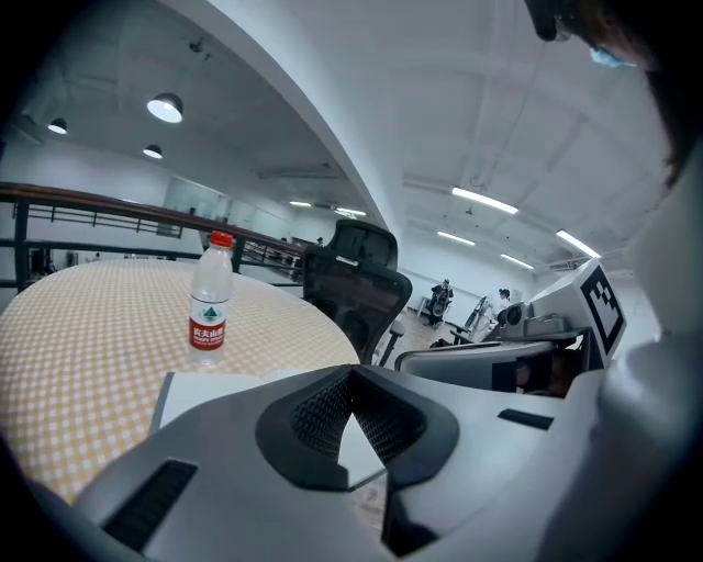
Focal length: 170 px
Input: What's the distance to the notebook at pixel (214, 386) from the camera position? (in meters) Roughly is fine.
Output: about 0.19 meters
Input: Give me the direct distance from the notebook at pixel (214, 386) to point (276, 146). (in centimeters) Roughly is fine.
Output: about 455 centimeters
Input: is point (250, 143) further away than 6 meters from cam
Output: no
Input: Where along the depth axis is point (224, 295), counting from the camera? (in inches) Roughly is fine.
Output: about 9 inches
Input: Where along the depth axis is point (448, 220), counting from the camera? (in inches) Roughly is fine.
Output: about 174 inches
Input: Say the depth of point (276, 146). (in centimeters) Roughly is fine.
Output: about 297 centimeters
